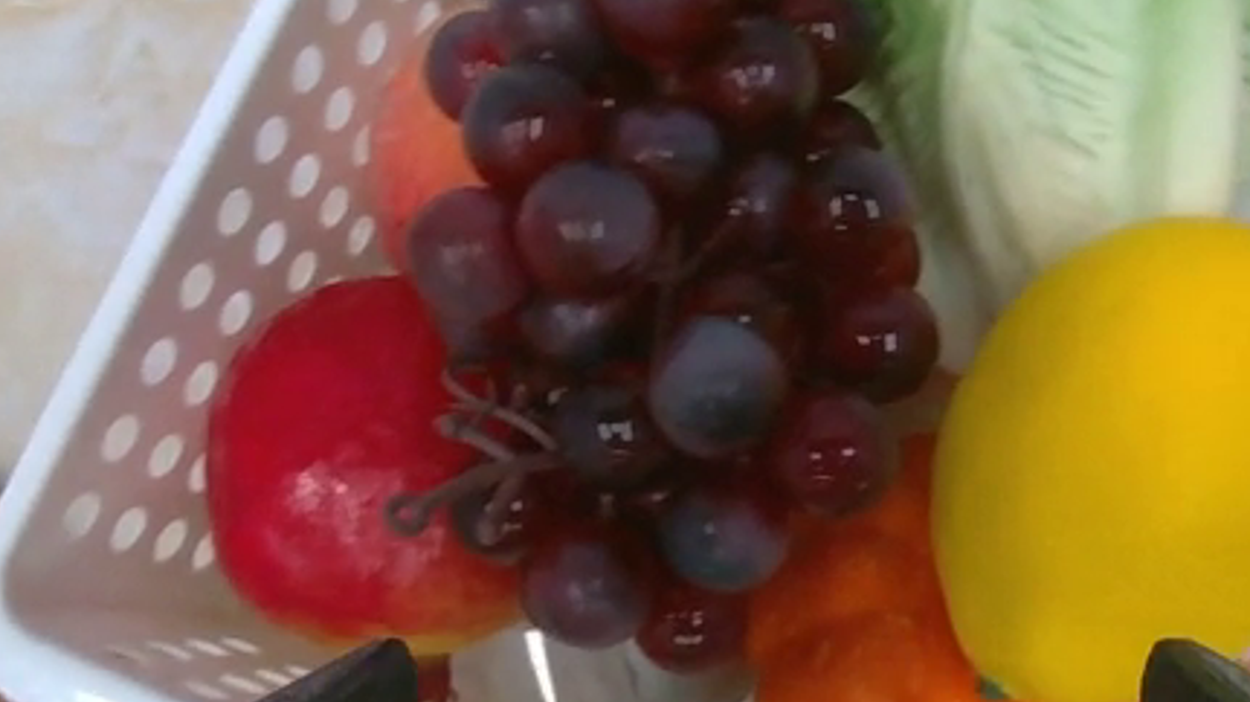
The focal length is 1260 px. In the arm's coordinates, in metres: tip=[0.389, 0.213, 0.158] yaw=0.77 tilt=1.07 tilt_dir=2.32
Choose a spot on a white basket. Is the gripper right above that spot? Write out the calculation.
White basket: at (91, 607)
Going straight down, the gripper lands at: (772, 694)
Error right in the image ≈ -0.118 m
Error up in the image ≈ 0.014 m
Image right, in the arm's axes = (cos(yaw), sin(yaw)) = (cos(0.77), sin(0.77)) = (0.718, 0.696)
Image up, in the arm's axes = (-sin(yaw), cos(yaw)) = (-0.696, 0.718)
Move = error right × image right + error up × image up = -0.118 × (0.718, 0.696) + 0.014 × (-0.696, 0.718) = (-0.094, -0.072) m
Target = tip + move = (0.389, 0.213) + (-0.094, -0.072) = (0.295, 0.141) m
Length of the move = √((-0.094)² + (-0.072)²) = 0.118 m
Lined up (within 0.02 m)? 0.118 ≥ 0.02, so no
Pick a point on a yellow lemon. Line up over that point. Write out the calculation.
Yellow lemon: at (1158, 433)
Going straight down, the gripper lands at: (772, 694)
Error right in the image ≈ 0.054 m
Error up in the image ≈ 0.034 m
Image right, in the arm's axes = (cos(yaw), sin(yaw)) = (cos(0.77), sin(0.77)) = (0.718, 0.696)
Image up, in the arm's axes = (-sin(yaw), cos(yaw)) = (-0.696, 0.718)
Move = error right × image right + error up × image up = 0.054 × (0.718, 0.696) + 0.034 × (-0.696, 0.718) = (0.015, 0.062) m
Target = tip + move = (0.389, 0.213) + (0.015, 0.062) = (0.404, 0.275) m
Length of the move = √(0.015² + 0.062²) = 0.064 m
Lined up to begin with (within 0.02 m)? 0.064 ≥ 0.02, so no
